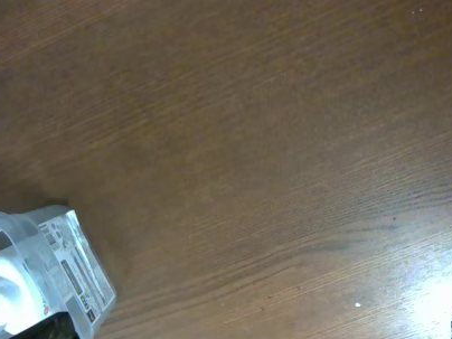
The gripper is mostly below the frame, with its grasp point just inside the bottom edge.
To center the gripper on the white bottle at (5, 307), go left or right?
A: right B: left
B
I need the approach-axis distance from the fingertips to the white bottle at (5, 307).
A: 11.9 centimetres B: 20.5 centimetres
A
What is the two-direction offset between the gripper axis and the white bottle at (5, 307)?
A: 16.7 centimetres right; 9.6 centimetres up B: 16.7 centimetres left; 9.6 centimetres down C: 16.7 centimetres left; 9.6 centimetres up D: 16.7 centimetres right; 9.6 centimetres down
B
